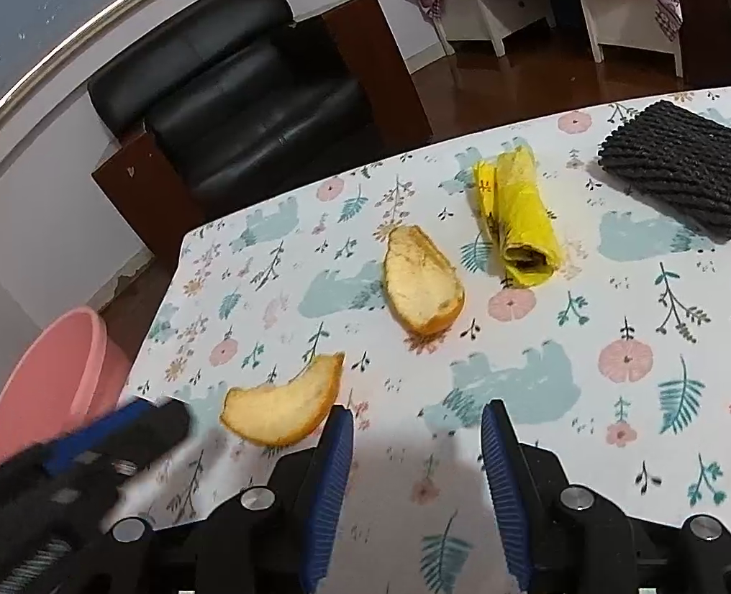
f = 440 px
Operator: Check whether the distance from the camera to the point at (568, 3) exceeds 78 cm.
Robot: yes
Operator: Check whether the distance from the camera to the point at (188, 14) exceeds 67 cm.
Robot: yes
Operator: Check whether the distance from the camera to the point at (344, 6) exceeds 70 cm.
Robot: yes
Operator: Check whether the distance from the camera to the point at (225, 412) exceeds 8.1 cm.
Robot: yes
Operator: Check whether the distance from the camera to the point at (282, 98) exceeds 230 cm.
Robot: no
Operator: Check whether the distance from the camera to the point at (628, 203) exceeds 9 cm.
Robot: yes
